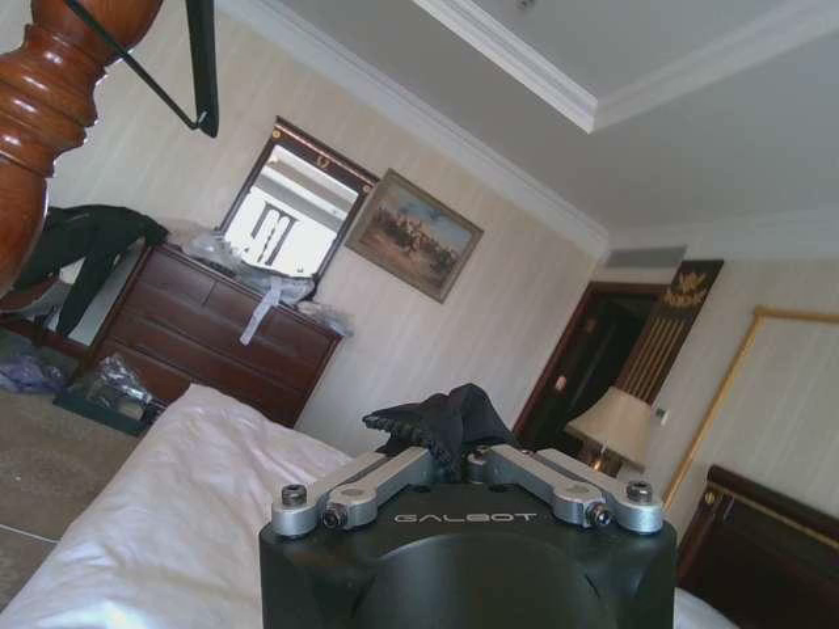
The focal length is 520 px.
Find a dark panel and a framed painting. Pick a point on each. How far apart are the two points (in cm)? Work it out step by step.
Dark panel: pixel (681, 300), depth ≈ 304.8 cm
Framed painting: pixel (413, 235), depth ≈ 362.4 cm
Difference in the image plane ≈ 166.3 cm
Depth difference = 362.4 − 304.8 = 57.6 cm
Distance = √(difference in the image plane² + depth difference²) = √(166.3² + 57.6²) = 176.0 cm
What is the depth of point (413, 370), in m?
3.73
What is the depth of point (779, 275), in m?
2.56
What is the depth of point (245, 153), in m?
3.27
